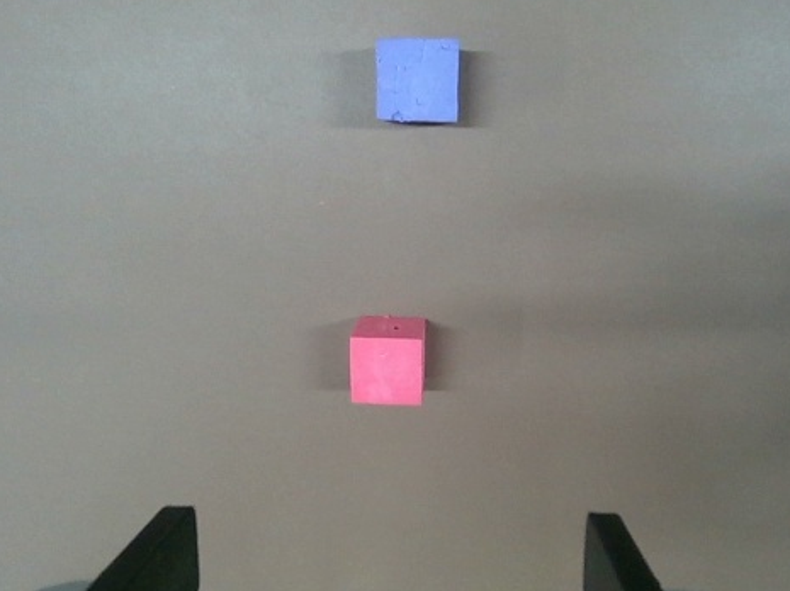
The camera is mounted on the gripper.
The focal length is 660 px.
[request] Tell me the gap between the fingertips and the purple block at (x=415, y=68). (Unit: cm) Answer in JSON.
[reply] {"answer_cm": 39.8}
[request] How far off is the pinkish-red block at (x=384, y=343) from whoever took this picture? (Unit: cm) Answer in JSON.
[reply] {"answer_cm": 54.1}
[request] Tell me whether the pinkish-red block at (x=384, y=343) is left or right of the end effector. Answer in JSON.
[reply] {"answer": "left"}
